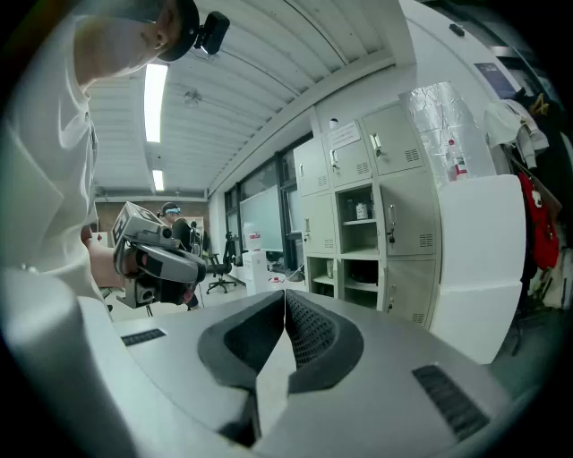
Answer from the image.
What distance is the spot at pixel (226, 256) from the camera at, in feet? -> 9 feet.
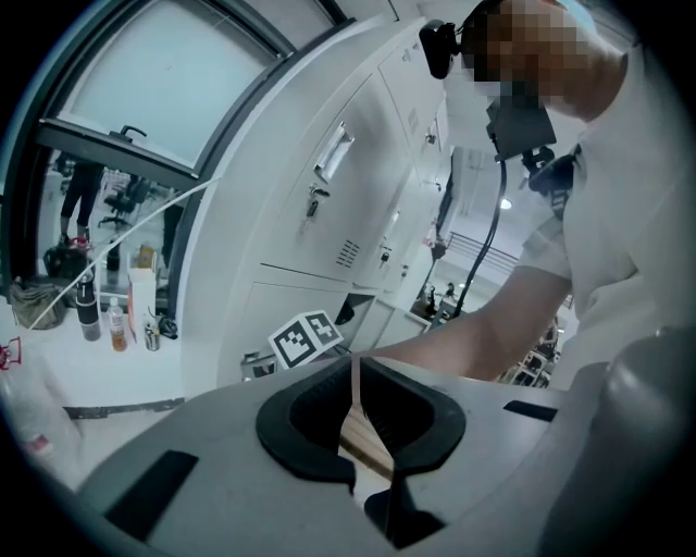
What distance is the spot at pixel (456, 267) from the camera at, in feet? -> 18 feet.
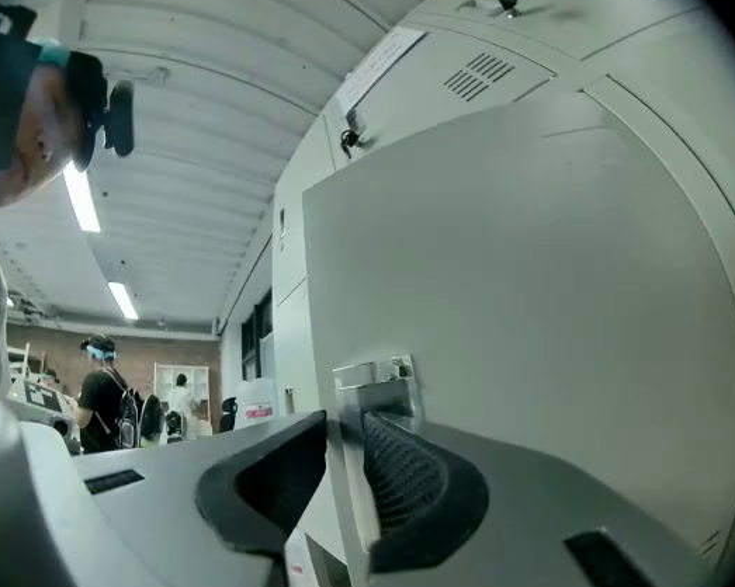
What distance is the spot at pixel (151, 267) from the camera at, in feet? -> 7 feet.
